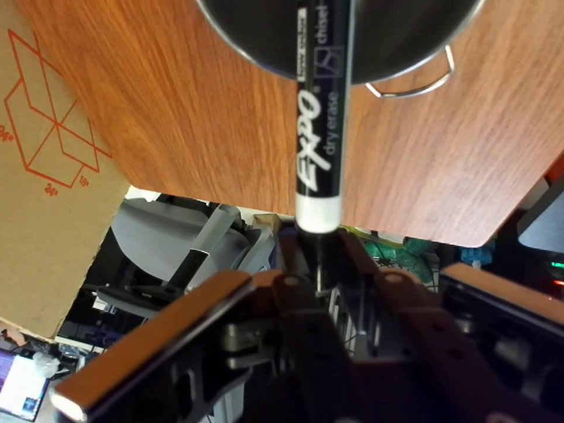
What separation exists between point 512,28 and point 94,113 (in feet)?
0.955

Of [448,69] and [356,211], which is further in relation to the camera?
[356,211]

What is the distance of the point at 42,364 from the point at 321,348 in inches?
129.48

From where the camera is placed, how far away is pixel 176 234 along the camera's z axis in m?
1.263

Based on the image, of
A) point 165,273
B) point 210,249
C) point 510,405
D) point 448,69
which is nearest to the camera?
point 510,405

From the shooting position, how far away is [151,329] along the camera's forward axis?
104 millimetres

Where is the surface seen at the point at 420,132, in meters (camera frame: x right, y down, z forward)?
(0.087, -0.050, 0.279)

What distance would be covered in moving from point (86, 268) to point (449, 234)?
33.7 centimetres

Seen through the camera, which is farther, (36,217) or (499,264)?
(499,264)

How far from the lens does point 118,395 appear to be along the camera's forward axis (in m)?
0.083

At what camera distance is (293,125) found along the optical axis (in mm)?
299

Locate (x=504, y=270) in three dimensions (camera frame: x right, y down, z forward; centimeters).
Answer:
(76.0, 20.3, 154.6)

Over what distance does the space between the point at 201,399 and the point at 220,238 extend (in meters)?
1.100

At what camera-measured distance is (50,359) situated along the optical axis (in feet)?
9.060

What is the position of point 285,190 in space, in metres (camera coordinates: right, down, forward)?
(0.002, -0.018, 0.378)

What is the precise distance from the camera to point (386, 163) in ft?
1.028

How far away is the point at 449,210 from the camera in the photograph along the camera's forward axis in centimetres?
34.6

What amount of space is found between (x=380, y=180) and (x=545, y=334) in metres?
0.232

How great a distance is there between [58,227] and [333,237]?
290 mm

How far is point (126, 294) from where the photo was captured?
1043 mm

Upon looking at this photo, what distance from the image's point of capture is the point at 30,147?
307 mm

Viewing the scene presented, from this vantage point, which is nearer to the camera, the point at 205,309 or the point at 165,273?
the point at 205,309

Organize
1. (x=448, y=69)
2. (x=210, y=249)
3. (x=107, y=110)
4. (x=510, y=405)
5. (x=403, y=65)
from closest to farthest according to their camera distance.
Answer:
(x=510, y=405) < (x=403, y=65) < (x=448, y=69) < (x=107, y=110) < (x=210, y=249)
